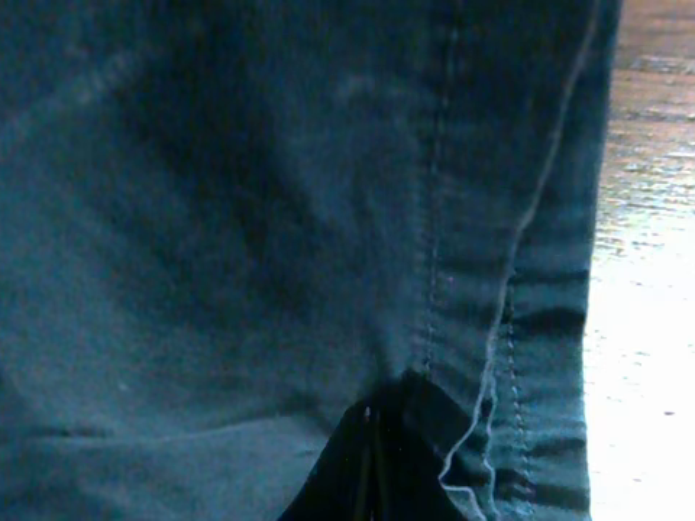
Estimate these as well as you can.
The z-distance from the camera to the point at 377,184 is 10.1 cm.
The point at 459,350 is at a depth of 10.3 cm.
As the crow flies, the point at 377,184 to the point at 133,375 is 8.7 cm.
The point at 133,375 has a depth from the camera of 13.3 cm.
